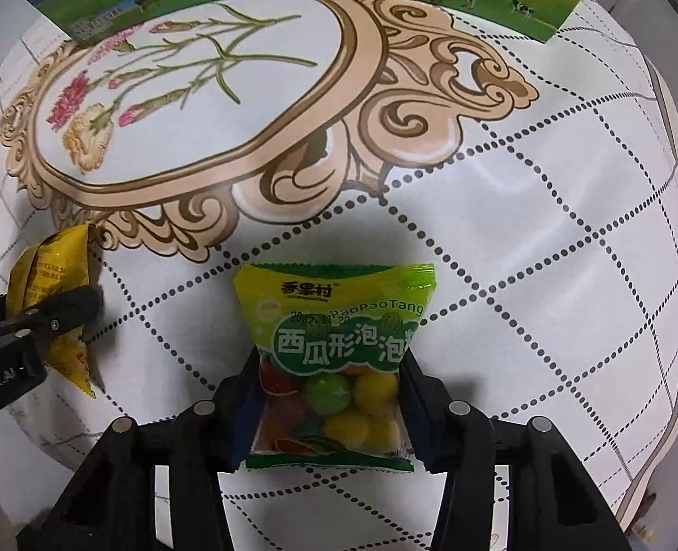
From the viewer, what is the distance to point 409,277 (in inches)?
3.71

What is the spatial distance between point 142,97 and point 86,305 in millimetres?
106

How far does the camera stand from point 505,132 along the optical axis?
9.2 centimetres

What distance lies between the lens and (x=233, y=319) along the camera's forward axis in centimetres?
10.8

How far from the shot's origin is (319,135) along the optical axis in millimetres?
96

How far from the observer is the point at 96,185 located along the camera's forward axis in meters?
0.10

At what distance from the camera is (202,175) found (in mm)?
100

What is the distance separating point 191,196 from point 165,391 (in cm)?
8.9

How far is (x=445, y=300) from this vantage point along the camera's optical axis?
0.330 ft

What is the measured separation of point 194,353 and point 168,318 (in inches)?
0.74

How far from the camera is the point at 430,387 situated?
0.276 ft

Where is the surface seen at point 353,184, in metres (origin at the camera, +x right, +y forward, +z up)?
(0.005, 0.098, 0.032)

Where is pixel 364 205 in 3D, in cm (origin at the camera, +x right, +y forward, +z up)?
(0.9, 9.9, 2.4)

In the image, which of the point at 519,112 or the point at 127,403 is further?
the point at 127,403

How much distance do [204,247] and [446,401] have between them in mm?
102

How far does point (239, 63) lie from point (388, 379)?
13.9cm

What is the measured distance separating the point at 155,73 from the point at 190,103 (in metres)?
0.04

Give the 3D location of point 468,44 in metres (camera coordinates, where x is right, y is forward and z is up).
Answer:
(0.059, 0.090, 0.103)

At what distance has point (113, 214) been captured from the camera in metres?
0.10
